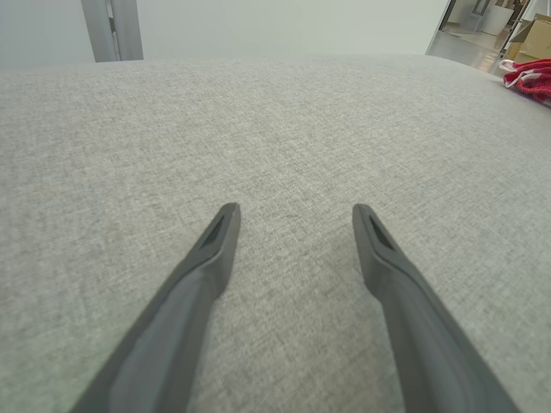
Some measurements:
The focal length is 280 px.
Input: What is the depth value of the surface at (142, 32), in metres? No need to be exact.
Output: 0.47 m
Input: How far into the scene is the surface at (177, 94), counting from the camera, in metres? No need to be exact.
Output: 0.17 m
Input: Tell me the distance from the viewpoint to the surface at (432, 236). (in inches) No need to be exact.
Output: 4 in
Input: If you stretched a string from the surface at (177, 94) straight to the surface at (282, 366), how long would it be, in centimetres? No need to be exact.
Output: 16 cm
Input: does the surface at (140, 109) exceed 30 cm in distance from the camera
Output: no
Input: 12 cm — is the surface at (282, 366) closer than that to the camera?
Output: yes
